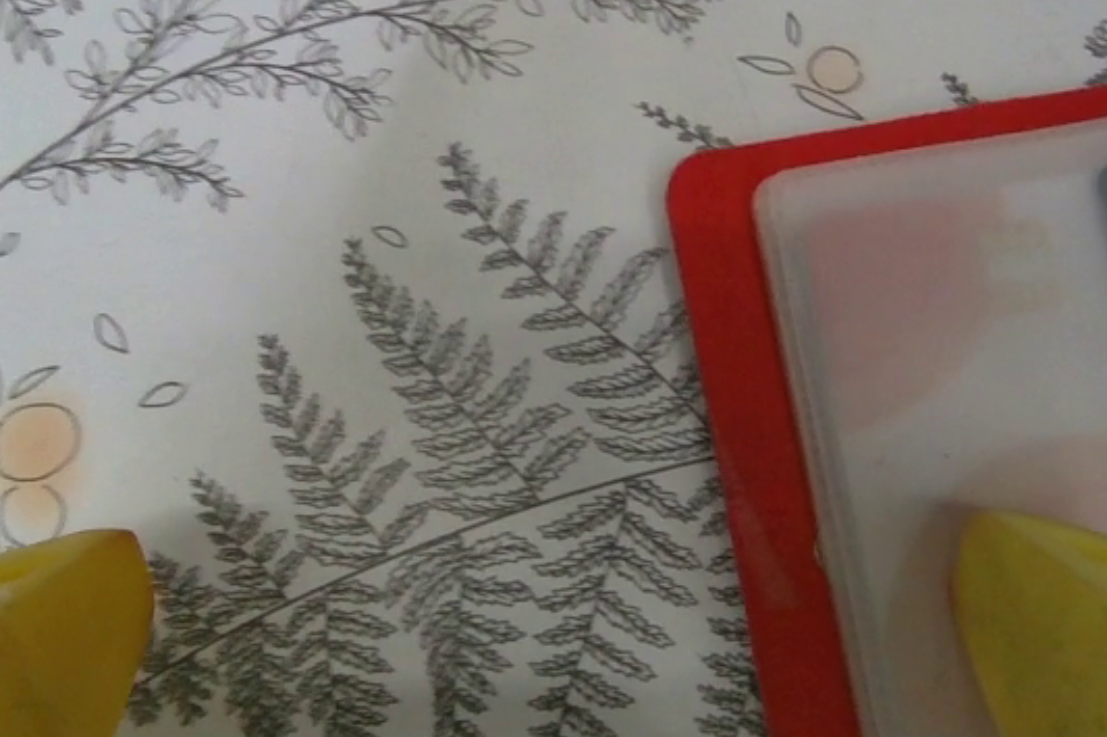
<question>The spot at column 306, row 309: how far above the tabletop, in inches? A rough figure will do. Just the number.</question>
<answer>0</answer>
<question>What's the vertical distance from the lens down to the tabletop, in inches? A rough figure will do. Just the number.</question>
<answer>4</answer>
